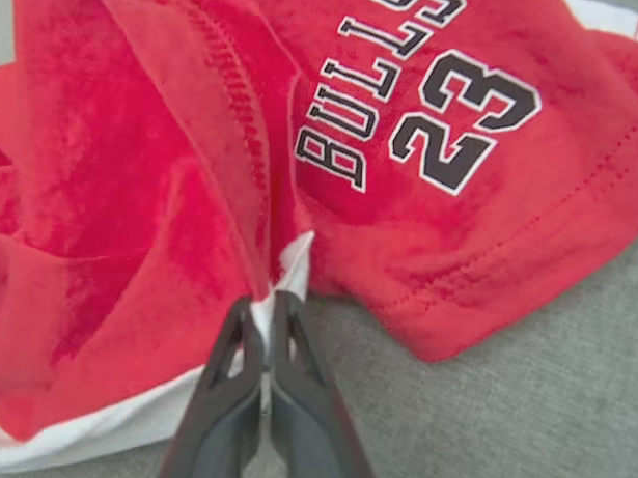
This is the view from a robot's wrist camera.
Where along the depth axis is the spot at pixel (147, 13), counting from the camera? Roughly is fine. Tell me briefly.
About 4 inches from the camera.
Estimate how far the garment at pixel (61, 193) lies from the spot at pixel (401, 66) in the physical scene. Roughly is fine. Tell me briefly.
About 4 inches.
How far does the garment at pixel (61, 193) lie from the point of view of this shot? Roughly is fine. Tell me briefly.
Roughly 5 inches.
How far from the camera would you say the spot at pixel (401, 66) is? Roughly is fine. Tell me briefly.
5 inches.
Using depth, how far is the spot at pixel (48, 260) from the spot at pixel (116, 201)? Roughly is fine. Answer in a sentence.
It's about 1 inch.
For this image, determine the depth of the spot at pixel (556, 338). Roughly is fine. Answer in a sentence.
The camera is 5 inches from the spot at pixel (556, 338).
